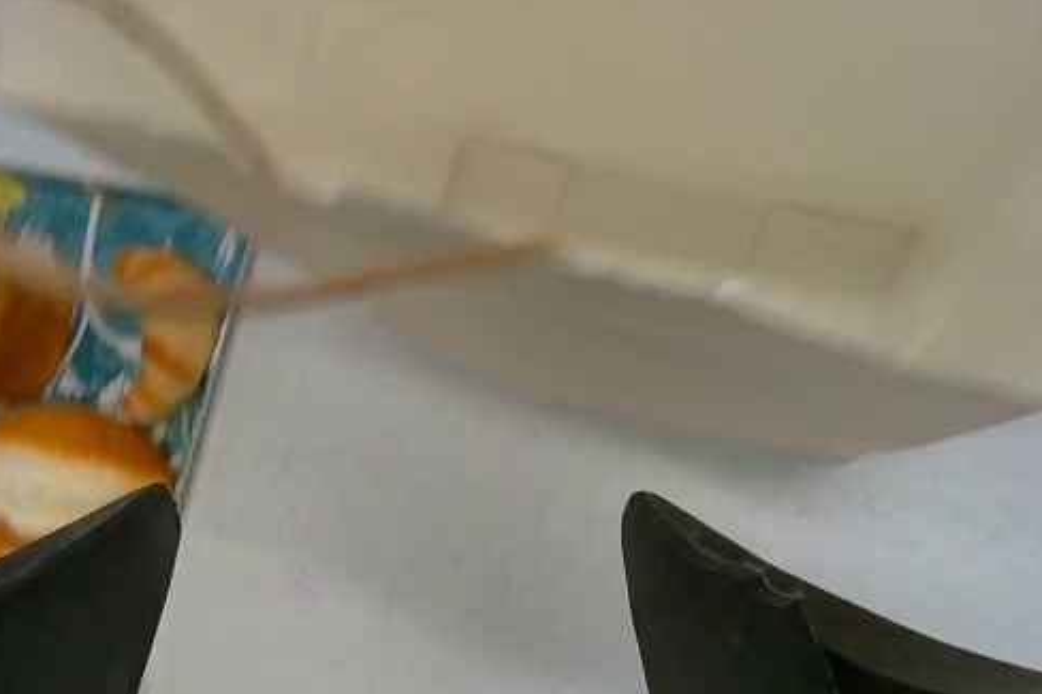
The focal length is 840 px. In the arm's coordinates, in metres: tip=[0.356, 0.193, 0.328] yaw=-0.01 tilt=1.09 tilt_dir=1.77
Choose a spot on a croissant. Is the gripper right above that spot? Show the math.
Croissant: at (178, 344)
Where the gripper would land: (634, 539)
Gap right in the image ~ -0.266 m
Gap up in the image ~ 0.115 m
Image right, in the arm's axes = (cos(yaw), sin(yaw)) = (cos(-0.01), sin(-0.01)) = (1.000, -0.010)
Image up, in the arm's axes = (-sin(yaw), cos(yaw)) = (0.010, 1.000)
Move = gap right * image right + gap up * image up = -0.266 * (1.000, -0.010) + 0.115 * (0.010, 1.000) = (-0.265, 0.118) m
Goal = tip + move = (0.356, 0.193) + (-0.265, 0.118) = (0.091, 0.311) m
Distance to move = sqrt((-0.265)**2 + 0.118**2) = 0.290 m
Lined up (within 0.02 m)? 0.290 >= 0.02, so no
